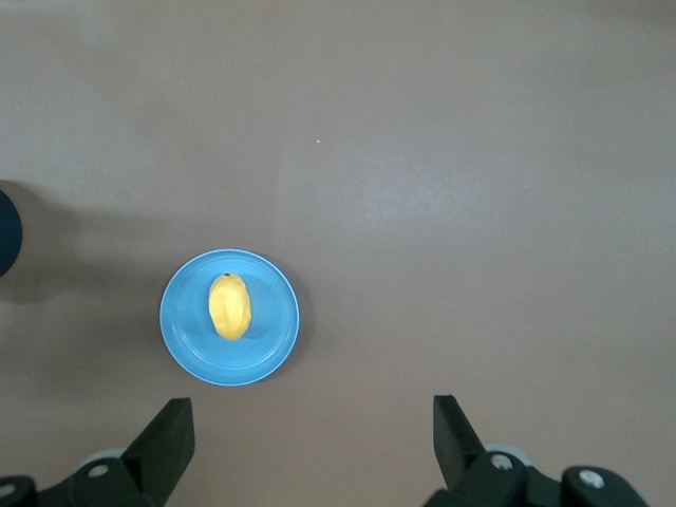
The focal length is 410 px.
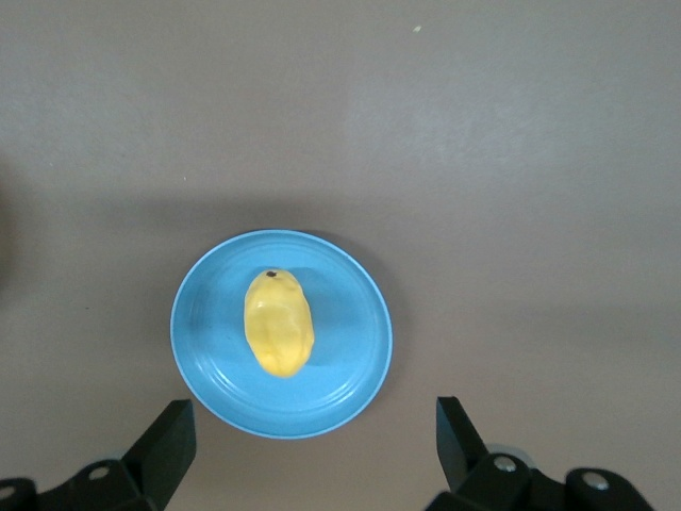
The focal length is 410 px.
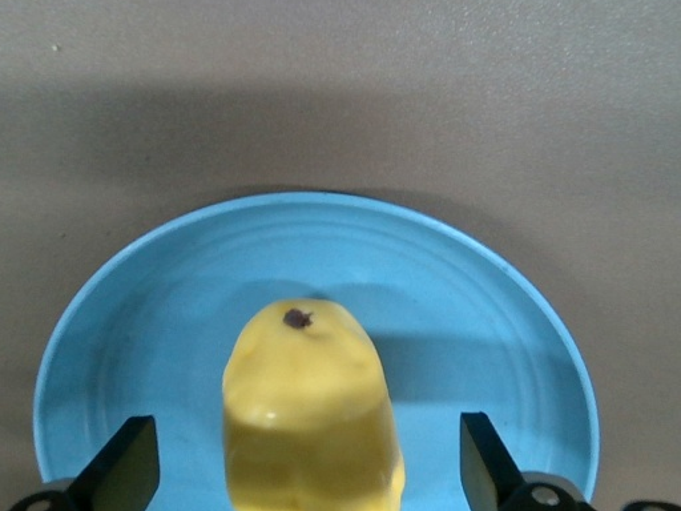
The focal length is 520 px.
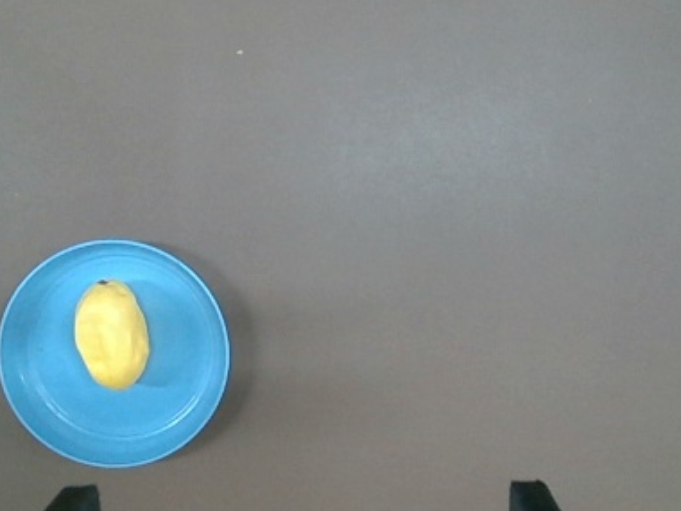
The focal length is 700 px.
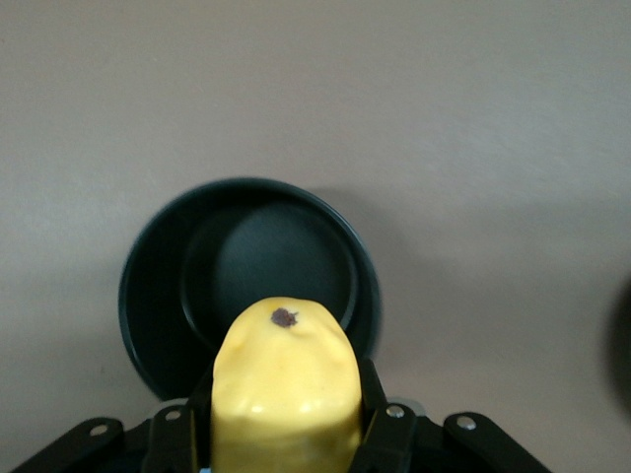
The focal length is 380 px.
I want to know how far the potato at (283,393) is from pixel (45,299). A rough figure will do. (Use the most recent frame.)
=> That's roughly 33 cm.
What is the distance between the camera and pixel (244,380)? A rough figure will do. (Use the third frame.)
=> Around 14 cm.
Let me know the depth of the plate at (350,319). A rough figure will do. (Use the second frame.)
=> The camera is 37 cm from the plate at (350,319).
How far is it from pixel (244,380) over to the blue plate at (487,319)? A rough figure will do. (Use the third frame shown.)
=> Estimated: 8 cm.
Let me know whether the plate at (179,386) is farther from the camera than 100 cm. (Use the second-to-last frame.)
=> nope
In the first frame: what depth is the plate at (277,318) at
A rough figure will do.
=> I'd estimate 60 cm.
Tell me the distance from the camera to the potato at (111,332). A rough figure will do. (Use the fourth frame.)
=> Maybe 56 cm.
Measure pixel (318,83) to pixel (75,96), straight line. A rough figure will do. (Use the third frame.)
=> Roughly 8 cm.
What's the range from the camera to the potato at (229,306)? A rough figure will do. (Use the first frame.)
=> It's about 54 cm away.
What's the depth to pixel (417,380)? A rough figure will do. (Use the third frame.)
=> It's 19 cm away.
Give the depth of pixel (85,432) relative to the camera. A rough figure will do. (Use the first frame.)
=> 61 cm, roughly.
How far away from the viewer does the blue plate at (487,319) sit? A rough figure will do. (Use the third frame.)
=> Roughly 18 cm from the viewpoint.
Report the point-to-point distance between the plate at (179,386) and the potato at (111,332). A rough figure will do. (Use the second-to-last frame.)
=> It comes to 9 cm.
